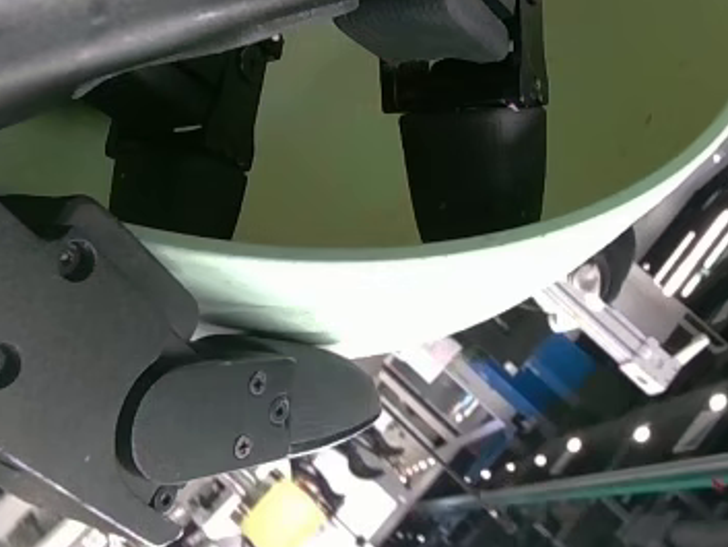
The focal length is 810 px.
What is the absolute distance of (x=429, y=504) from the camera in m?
7.48

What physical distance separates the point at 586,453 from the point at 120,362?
747.5 centimetres

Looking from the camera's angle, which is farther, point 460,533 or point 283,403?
point 460,533

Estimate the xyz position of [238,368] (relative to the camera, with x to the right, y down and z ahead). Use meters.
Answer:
(-0.017, 0.013, 0.114)

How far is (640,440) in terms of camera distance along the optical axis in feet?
22.32

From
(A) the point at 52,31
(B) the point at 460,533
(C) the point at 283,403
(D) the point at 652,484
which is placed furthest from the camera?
(B) the point at 460,533

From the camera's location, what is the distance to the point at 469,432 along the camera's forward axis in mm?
7589

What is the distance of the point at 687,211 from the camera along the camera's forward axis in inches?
260.17

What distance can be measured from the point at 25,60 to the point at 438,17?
2.53 inches

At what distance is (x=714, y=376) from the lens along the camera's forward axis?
6502mm

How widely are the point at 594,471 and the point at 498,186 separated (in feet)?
24.40

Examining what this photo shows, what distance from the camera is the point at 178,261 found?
0.11 metres

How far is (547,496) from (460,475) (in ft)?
2.98

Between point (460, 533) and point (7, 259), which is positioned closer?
point (7, 259)

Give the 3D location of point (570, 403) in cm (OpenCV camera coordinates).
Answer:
(188.0, 117.5, 735.4)

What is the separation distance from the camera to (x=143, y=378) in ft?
0.34

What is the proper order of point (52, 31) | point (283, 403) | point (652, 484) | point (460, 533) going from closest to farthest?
point (52, 31) → point (283, 403) → point (652, 484) → point (460, 533)

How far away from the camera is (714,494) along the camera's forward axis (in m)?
5.72

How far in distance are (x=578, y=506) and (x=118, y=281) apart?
24.457ft

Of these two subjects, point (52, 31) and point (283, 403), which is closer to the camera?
point (52, 31)

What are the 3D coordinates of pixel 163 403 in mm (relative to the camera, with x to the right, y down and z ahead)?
(-24, 16, 103)

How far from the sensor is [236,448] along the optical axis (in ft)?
0.38

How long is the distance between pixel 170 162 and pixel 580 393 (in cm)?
751.9
